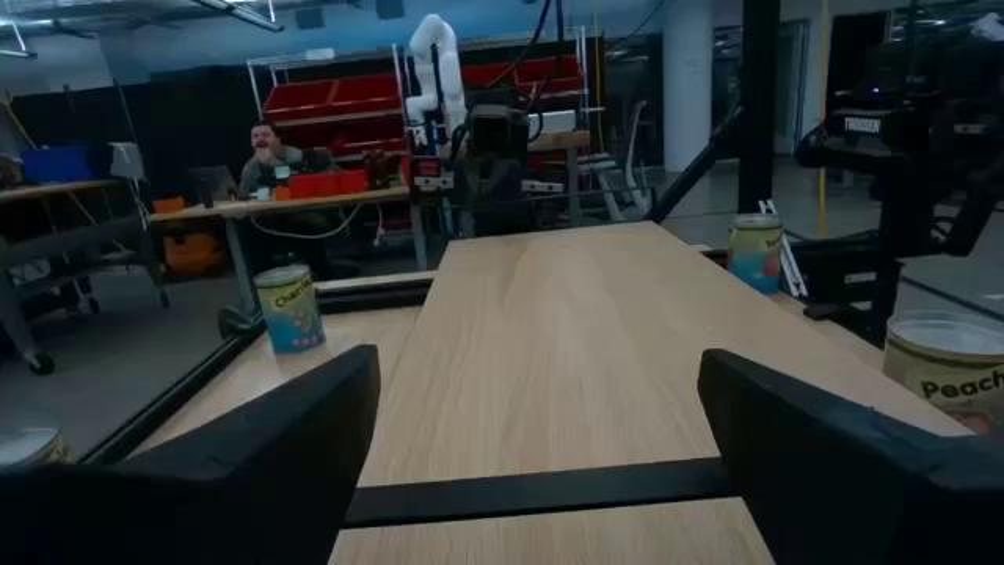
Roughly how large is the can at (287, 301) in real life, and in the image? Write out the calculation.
Actual size ≈ 10.8 cm
Endpoints: (280, 267), (299, 350)
Size in the image = sqrt((299 - 280)^2 + (350 - 267)^2) = 85 px
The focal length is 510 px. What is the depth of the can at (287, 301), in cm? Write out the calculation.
Distance from the camera = focal length * actual size / size in the image = 510 * 10.8 / 85 = 64.8 cm
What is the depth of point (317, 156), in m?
3.53
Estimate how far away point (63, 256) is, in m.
3.55
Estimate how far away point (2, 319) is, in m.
3.07
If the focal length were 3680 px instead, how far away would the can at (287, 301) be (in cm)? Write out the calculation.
Distance from the camera = focal length * actual size / size in the image = 3680 * 10.8 / 85 = 467.6 cm
